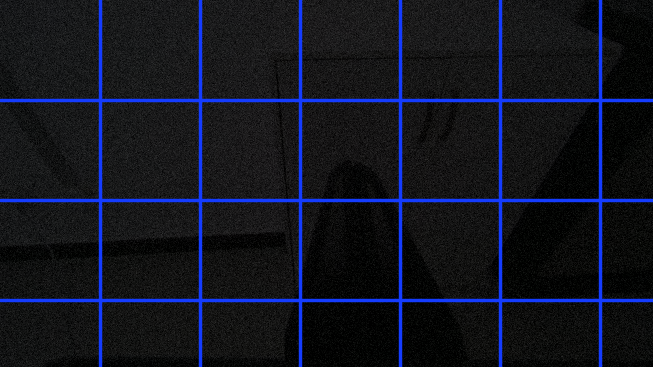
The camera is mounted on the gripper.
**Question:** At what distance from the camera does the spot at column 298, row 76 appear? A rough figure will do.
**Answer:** 41 centimeters.

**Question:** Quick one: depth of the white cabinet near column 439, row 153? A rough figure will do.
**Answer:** 54 centimeters.

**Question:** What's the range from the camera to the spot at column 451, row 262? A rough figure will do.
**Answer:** 78 centimeters.

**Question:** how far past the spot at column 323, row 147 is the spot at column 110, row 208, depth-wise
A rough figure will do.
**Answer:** 40 centimeters.

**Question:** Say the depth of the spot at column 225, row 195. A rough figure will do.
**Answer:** 91 centimeters.

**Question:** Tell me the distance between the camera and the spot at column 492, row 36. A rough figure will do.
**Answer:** 45 centimeters.

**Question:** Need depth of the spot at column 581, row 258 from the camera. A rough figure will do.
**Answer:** 83 centimeters.

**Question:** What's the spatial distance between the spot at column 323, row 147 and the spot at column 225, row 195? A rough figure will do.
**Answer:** 50 centimeters.

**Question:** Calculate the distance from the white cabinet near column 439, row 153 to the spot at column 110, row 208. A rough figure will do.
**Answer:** 85 centimeters.

